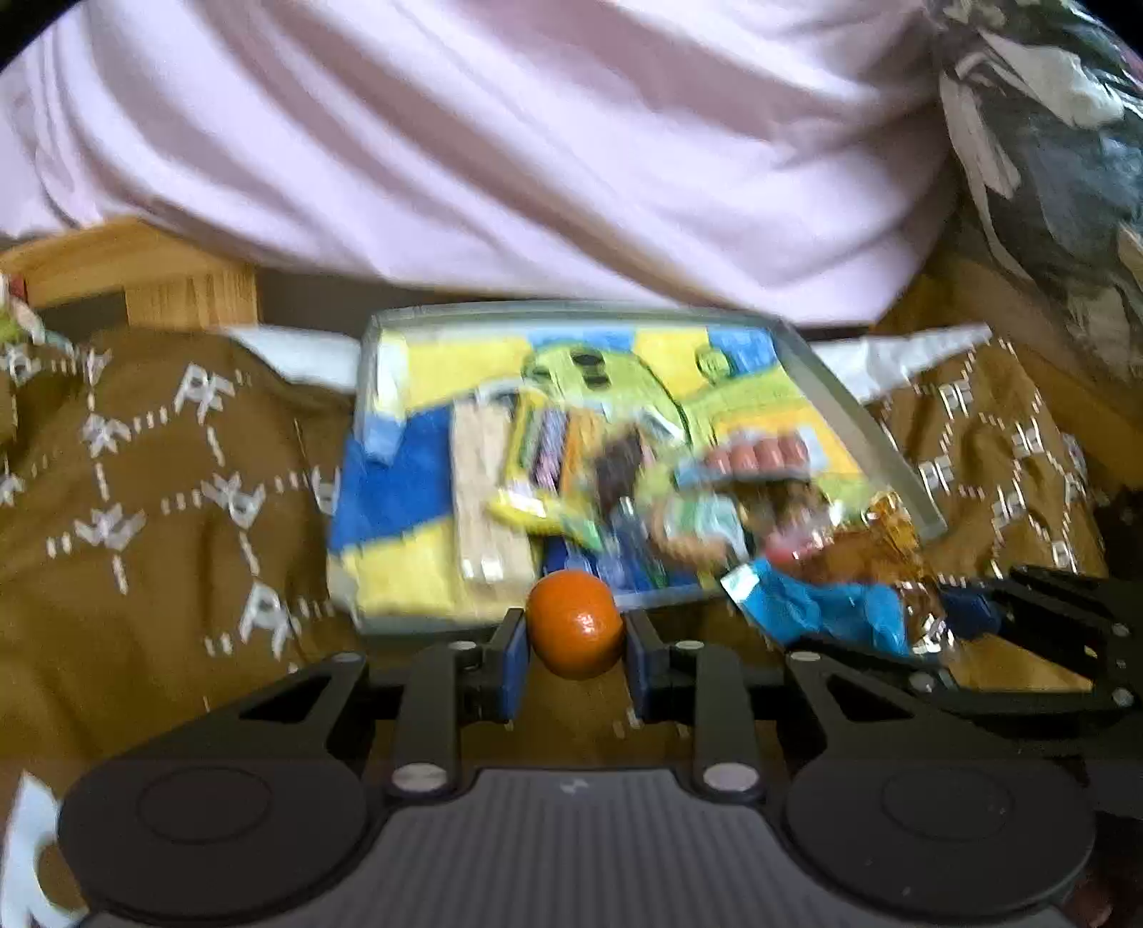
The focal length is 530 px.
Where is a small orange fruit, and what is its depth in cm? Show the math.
Location: (573, 617)
Edges: (552, 573), (594, 675)
Apparent size = √((594 − 552)² + (675 − 573)²) = 110 px
Actual size ≈ 3.1 cm
Distance from the camera = focal length × actual size ÷ apparent size = 530 × 3.1 ÷ 110 = 14.9 cm
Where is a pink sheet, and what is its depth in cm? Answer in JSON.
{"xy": [756, 155], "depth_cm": 38.9}
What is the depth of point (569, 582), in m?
0.147
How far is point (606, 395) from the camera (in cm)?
37.5
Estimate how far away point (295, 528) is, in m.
0.248
